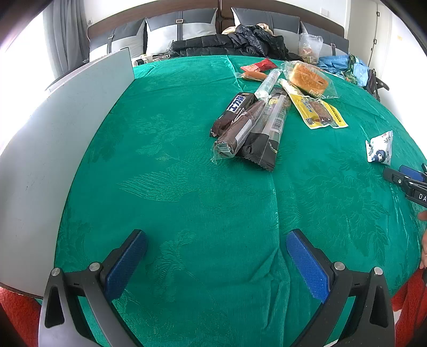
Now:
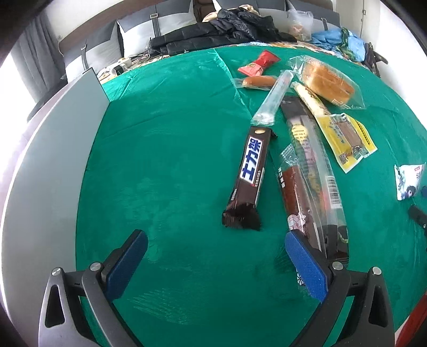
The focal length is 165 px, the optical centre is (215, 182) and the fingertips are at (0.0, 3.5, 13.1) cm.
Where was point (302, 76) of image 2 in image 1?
[287, 75]
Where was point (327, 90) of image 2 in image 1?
[305, 83]
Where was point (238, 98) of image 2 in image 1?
[237, 83]
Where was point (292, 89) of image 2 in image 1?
[279, 83]
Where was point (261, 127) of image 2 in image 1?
[247, 92]
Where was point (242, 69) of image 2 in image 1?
[243, 67]
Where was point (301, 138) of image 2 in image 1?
[272, 102]
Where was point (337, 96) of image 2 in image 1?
[313, 88]
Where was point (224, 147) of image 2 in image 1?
[218, 102]
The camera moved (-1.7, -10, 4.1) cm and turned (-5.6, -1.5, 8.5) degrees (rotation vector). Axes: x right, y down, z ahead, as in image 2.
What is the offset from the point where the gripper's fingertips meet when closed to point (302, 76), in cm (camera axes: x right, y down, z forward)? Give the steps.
In image 1: (287, 75)
Lens distortion: too large to triangulate
Depth ≈ 18.7 cm
Right of the camera ≈ 13.3 cm
Down from the camera ≈ -16.3 cm
From the fingertips = (right, down, depth) - fingertips = (13.3, -16.3, 18.7) - (0.0, 3.5, 13.1) = (13.3, -19.8, 5.6) cm
If I closed now, would that point be between the fingertips? no
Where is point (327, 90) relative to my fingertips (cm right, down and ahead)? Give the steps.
In image 1: (305, 83)
Lens distortion: too large to triangulate
Depth ≈ 16.7 cm
Right of the camera ≈ 16.1 cm
Down from the camera ≈ -13.2 cm
From the fingertips = (right, down, depth) - fingertips = (16.1, -13.2, 16.7) - (0.0, 3.5, 13.1) = (16.1, -16.7, 3.6) cm
If I closed now, would that point be between the fingertips? no
